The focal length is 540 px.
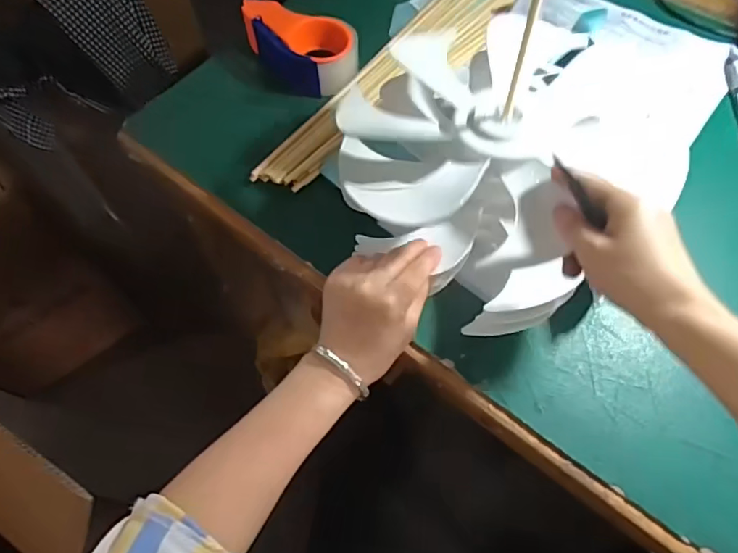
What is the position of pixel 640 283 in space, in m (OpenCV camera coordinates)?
(0.157, 0.003, 0.314)

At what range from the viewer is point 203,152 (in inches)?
25.43

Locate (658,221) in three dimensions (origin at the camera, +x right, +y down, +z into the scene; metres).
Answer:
(0.175, -0.034, 0.326)

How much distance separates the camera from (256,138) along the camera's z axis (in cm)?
66.4

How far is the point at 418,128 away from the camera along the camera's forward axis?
1.503 feet

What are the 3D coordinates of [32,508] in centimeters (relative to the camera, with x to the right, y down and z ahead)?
(-35.2, 24.2, 57.8)

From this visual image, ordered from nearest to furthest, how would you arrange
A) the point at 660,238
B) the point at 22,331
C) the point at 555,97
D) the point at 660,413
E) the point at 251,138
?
the point at 660,238 → the point at 660,413 → the point at 555,97 → the point at 251,138 → the point at 22,331

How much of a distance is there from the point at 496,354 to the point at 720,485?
0.198m

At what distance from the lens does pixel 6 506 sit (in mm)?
579

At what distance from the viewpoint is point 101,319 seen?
4.528 ft

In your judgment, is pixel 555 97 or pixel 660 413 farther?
pixel 555 97

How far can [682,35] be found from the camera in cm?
66.9

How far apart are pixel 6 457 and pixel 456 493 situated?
46.2 cm

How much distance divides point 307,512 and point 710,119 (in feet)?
2.005

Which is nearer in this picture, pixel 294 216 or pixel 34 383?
pixel 294 216

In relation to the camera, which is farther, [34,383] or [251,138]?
[34,383]

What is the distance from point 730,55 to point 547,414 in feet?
1.668

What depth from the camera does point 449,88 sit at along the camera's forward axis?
47.3cm

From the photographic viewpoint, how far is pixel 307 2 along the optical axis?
744mm

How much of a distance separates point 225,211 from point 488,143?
0.971 feet

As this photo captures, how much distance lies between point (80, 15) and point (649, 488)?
0.905m

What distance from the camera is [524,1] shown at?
652 mm

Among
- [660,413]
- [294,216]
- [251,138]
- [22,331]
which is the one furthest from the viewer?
[22,331]
